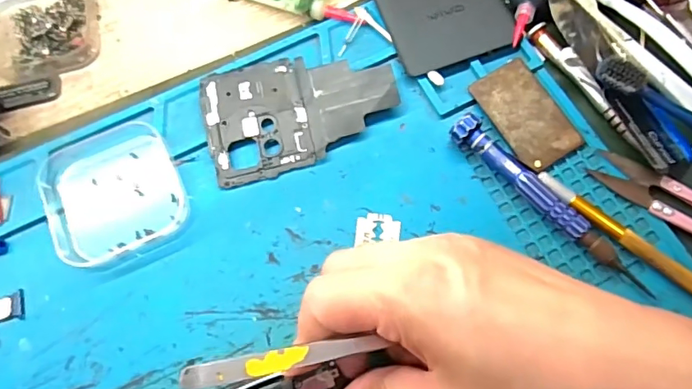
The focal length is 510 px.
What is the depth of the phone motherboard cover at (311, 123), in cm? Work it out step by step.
Edges: (207, 137), (397, 86)
Actual size ≈ 10.9 cm
Size in the image = √((397 - 207)² + (137 - 86)²) = 197 px
Depth = focal length · actual size / size in the image = 510 · 10.9 / 197 = 28.2 cm
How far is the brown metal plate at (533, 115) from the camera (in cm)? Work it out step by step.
Edges: (492, 71), (559, 160)
Actual size ≈ 6.1 cm
Size in the image = √((559 - 492)² + (160 - 71)²) = 111 px
Depth = focal length · actual size / size in the image = 510 · 6.1 / 111 = 28.0 cm
